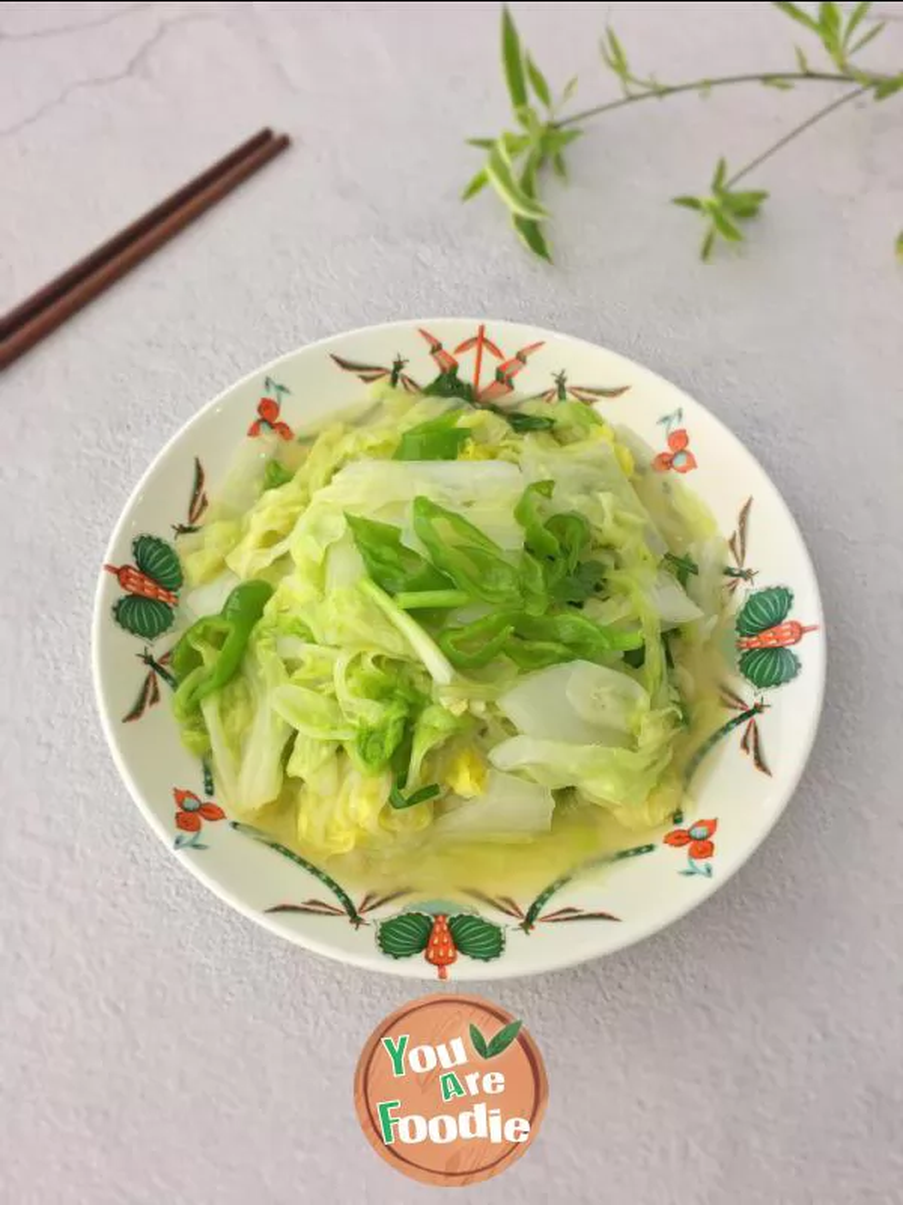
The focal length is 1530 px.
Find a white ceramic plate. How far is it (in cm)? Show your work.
Location: (587, 896)
Edges: (100, 613), (816, 698)
Size in pixels = sqrt((816 - 100)^2 + (698 - 613)^2) = 721 px
True size: about 21.7 cm
Distance from the camera = focal length * true size / size in pixels = 1530 * 21.7 / 721 = 46.0 cm
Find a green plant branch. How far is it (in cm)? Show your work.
Location: (706, 86)
Edges: (553, 122), (878, 77)
Size in pixels = sqrt((878 - 553)^2 + (122 - 77)^2) = 328 px
True size: about 13.6 cm
Distance from the camera = focal length * true size / size in pixels = 1530 * 13.6 / 328 = 63.4 cm
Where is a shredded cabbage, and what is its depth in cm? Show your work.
Location: (453, 627)
Edges: (187, 722), (720, 582)
Size in pixels = sqrt((720 - 187)^2 + (722 - 582)^2) = 551 px
True size: about 16.5 cm
Distance from the camera = focal length * true size / size in pixels = 1530 * 16.5 / 551 = 45.8 cm
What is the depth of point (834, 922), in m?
0.475
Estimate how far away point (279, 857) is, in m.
0.444
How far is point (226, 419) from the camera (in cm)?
50.6
